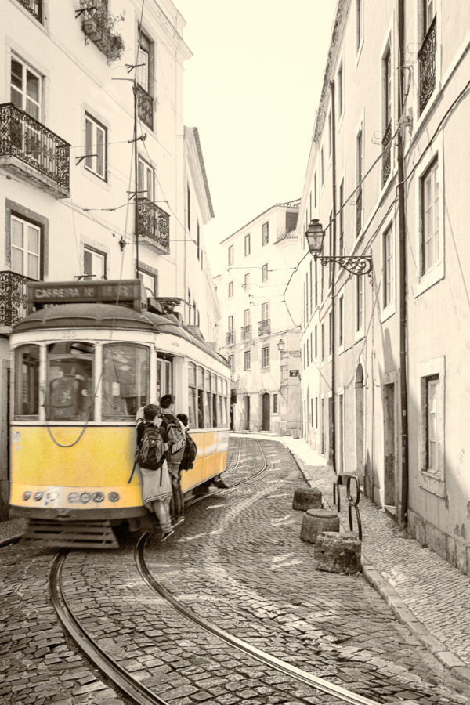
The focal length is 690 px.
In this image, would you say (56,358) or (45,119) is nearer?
(56,358)

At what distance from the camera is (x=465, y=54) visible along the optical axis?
7480 mm

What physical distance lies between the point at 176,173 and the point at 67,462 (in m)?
16.0

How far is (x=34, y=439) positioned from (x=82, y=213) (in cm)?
860

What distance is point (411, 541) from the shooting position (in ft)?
30.6

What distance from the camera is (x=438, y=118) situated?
340 inches

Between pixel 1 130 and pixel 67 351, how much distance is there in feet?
20.2

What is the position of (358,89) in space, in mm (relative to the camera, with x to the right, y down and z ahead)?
(2852, -6074, 15906)

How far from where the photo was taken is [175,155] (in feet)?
73.3

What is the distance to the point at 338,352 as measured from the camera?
19.9 meters

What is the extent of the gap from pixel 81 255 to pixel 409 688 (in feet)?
42.4

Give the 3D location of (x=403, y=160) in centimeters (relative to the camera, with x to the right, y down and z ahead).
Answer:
(260, -296, 1061)

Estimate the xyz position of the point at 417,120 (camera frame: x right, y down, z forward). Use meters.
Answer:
(2.59, -3.30, 9.78)

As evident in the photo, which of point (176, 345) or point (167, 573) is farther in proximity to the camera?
point (176, 345)

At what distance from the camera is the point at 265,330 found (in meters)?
49.7

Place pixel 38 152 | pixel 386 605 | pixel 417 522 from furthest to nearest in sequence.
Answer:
pixel 38 152
pixel 417 522
pixel 386 605

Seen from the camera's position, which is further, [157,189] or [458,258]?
[157,189]

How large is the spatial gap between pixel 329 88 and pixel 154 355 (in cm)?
1628

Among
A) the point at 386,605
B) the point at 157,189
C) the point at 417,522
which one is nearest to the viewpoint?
the point at 386,605

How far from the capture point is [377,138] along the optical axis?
1312cm

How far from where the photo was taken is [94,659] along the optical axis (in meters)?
4.64

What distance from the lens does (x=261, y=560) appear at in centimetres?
825

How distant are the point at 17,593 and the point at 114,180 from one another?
515 inches
